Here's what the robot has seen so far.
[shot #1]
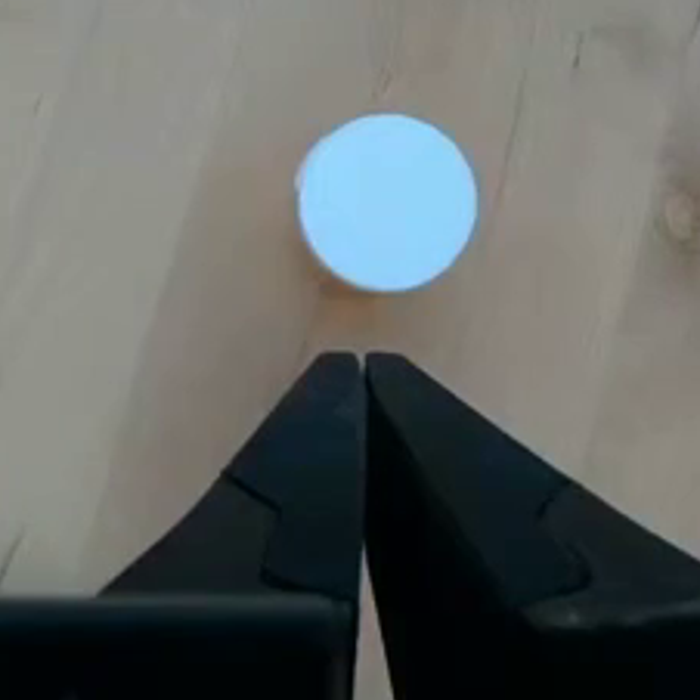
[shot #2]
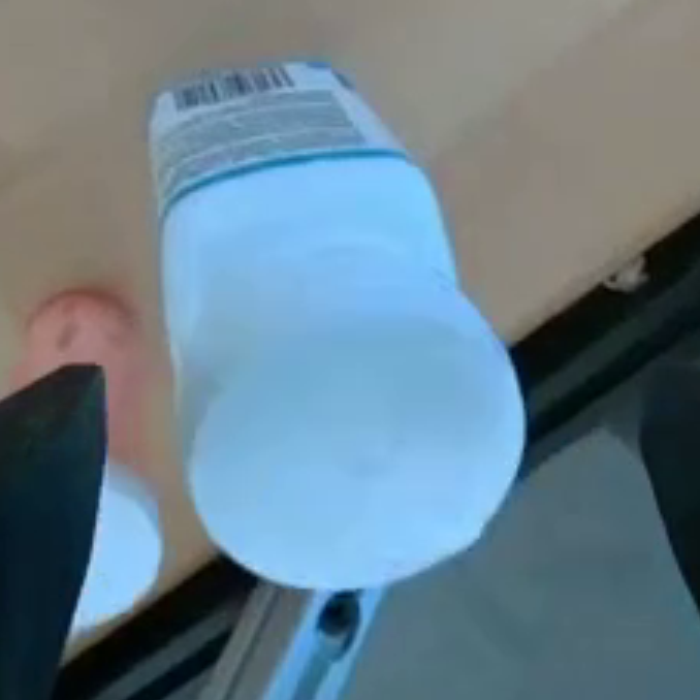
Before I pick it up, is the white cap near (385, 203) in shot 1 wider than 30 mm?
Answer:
Yes
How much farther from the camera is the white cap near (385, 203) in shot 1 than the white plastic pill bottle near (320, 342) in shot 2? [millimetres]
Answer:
142 mm
